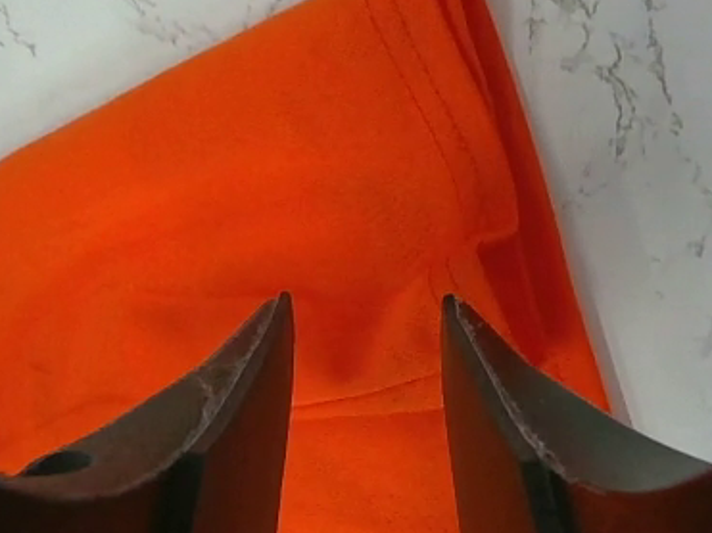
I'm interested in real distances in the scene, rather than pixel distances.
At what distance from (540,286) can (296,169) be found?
0.234 feet

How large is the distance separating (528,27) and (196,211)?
4.21 inches

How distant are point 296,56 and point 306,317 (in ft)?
0.23

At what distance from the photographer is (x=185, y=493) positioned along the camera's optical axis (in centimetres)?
6.9

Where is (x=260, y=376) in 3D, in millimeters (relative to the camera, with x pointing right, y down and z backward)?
(-13, 15, -106)

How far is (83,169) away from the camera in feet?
0.77

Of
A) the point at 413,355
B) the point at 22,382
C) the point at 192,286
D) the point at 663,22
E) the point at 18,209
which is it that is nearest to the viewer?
the point at 663,22

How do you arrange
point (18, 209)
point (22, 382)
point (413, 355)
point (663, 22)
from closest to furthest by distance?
1. point (663, 22)
2. point (413, 355)
3. point (18, 209)
4. point (22, 382)

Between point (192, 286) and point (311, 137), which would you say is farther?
point (192, 286)

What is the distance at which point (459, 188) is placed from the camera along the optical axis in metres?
0.18

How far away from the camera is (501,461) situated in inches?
3.17

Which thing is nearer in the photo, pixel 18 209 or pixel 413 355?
pixel 413 355

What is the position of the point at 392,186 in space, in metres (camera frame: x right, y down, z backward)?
(0.009, -0.021, -0.191)

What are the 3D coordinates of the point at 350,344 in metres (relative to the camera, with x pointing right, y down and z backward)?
(-0.001, 0.021, -0.205)

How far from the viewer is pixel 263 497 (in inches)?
4.42

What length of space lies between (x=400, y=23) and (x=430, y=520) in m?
0.13

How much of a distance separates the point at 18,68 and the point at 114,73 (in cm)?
4.4

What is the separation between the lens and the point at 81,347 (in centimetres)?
25.2

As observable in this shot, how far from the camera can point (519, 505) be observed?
0.07 meters

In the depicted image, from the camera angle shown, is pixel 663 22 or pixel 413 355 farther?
pixel 413 355

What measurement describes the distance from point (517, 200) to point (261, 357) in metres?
0.09

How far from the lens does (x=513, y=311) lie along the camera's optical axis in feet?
0.59

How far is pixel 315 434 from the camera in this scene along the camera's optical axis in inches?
8.71
